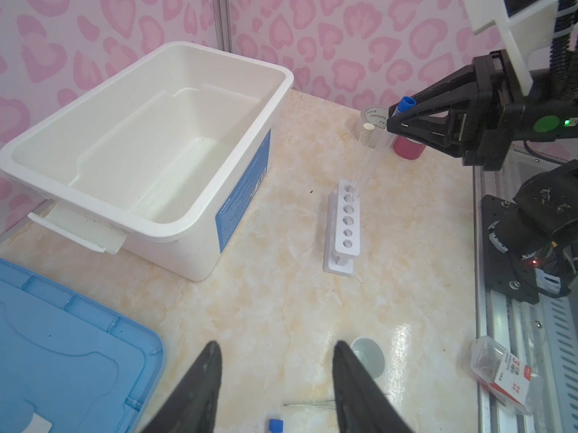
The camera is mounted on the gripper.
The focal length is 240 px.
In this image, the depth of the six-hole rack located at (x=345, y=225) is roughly 387 mm.
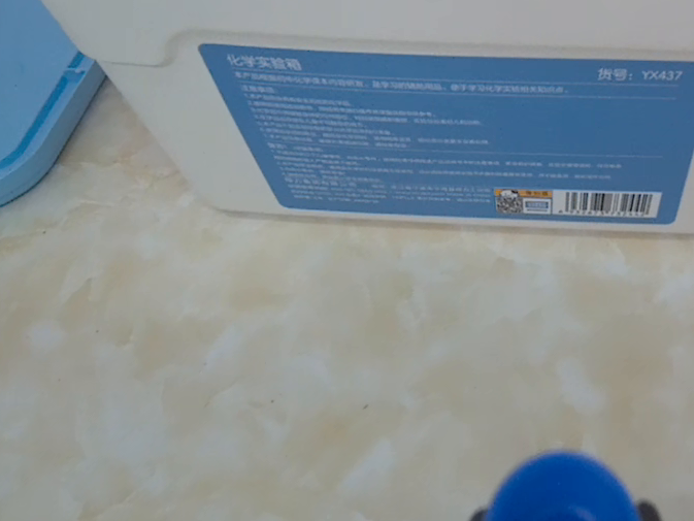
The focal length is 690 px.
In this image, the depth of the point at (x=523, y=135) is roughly 258 mm.
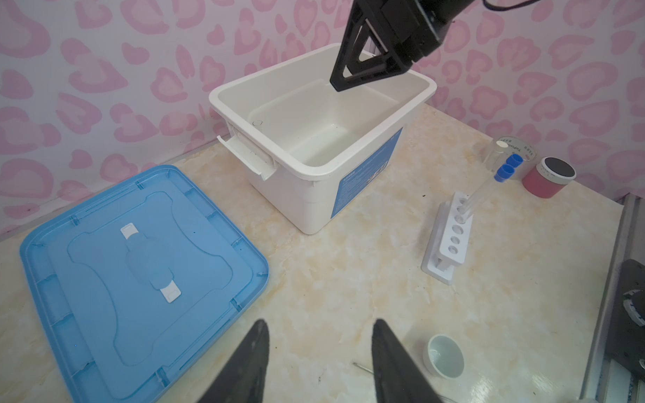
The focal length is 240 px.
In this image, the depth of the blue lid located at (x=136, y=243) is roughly 373 mm.
